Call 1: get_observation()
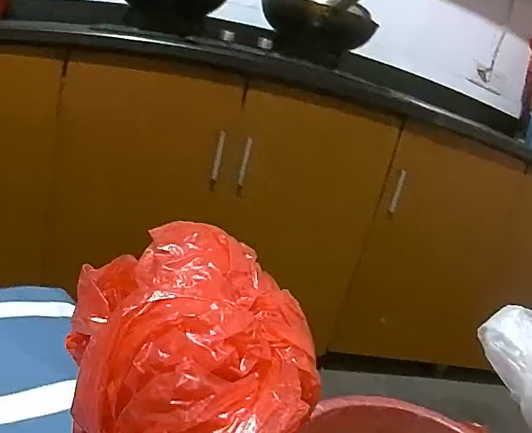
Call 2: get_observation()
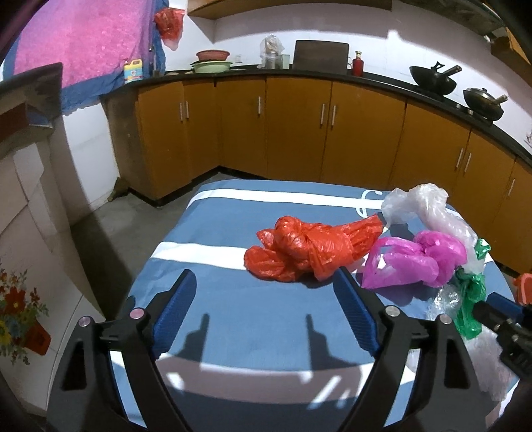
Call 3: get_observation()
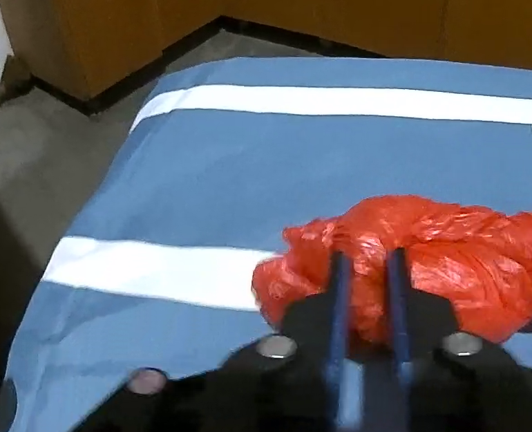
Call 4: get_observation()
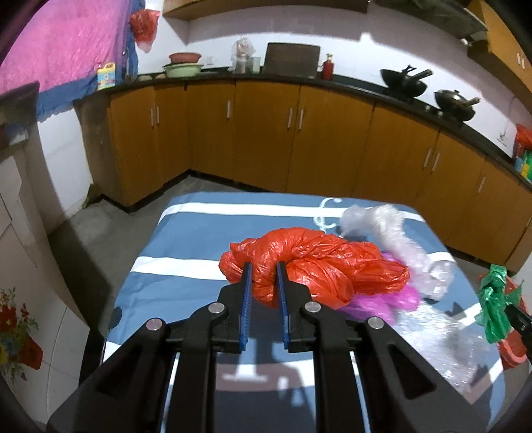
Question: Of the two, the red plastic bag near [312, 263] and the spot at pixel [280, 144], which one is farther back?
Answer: spot at pixel [280, 144]

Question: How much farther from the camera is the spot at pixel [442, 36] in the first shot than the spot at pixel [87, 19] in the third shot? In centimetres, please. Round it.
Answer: 72

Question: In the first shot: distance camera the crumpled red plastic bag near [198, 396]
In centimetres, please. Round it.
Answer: 10

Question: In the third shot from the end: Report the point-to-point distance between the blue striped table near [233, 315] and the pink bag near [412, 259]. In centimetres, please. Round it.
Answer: 17

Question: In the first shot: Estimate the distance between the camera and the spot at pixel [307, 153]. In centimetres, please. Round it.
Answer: 115

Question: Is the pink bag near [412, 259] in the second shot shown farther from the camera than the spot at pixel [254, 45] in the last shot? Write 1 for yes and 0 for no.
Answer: 0

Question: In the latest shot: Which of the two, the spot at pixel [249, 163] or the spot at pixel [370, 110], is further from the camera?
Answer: spot at pixel [249, 163]

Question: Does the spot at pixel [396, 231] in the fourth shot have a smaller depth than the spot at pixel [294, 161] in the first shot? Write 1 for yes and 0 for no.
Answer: 1

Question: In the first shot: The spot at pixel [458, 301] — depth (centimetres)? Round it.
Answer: 139

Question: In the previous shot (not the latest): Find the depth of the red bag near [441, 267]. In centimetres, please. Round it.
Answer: 11

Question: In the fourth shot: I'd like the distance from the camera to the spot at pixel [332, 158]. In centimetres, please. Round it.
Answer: 102

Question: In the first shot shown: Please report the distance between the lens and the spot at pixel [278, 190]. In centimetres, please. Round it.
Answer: 117

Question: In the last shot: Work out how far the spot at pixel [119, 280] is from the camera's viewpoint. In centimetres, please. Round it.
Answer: 74

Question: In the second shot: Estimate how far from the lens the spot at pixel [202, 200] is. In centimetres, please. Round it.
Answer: 31

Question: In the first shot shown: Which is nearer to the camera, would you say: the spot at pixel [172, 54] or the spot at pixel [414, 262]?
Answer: spot at pixel [172, 54]

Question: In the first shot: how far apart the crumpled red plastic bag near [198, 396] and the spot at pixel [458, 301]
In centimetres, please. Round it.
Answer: 143

